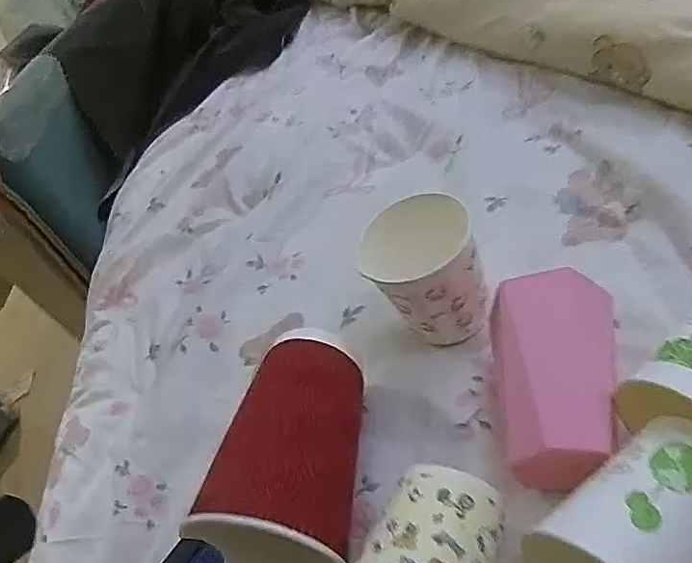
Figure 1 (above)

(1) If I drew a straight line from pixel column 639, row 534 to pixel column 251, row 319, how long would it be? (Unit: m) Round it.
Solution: 0.33
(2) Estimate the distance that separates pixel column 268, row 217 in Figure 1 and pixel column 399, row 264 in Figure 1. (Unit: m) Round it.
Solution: 0.23
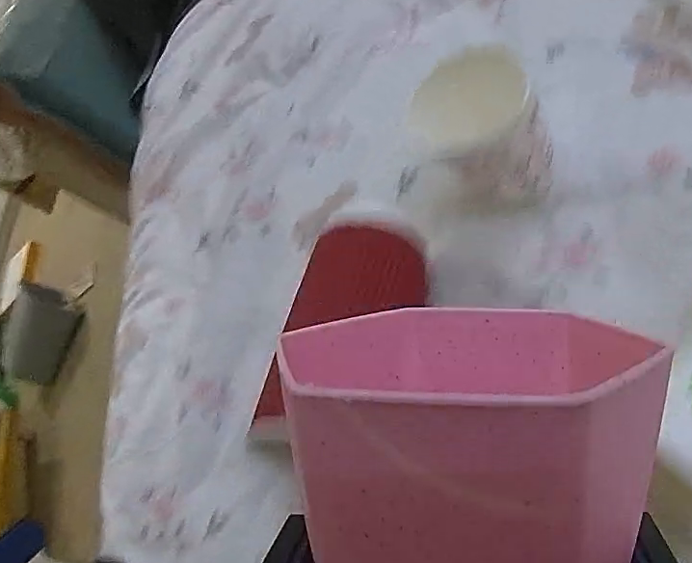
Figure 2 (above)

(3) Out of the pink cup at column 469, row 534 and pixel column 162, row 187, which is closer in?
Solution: pink cup at column 469, row 534
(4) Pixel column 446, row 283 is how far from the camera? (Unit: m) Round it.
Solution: 0.32
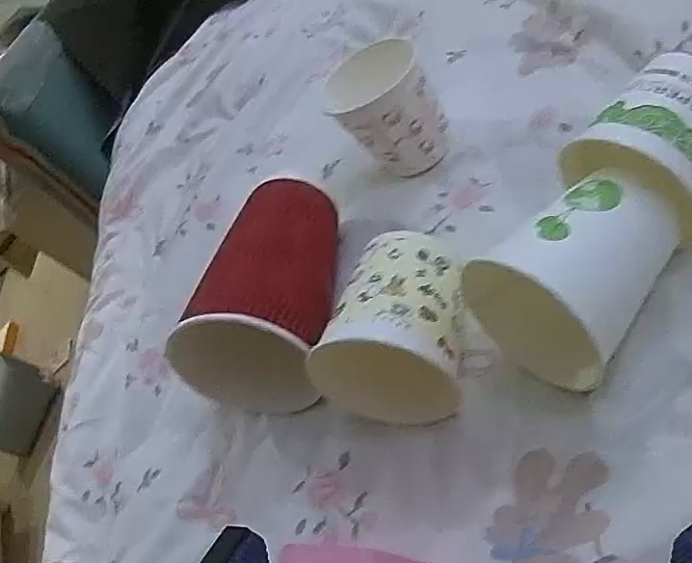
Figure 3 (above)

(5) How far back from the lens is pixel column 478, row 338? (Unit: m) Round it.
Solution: 0.28
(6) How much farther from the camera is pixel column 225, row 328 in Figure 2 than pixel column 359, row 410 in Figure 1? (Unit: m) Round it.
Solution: 0.08
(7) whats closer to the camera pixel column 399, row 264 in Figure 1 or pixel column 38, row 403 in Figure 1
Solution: pixel column 399, row 264 in Figure 1
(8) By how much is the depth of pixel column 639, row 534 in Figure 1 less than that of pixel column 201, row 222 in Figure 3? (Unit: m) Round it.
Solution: 0.31
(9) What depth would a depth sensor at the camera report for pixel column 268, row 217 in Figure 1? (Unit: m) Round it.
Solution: 0.53
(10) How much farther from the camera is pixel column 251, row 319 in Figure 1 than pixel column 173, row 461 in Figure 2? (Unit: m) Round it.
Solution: 0.06
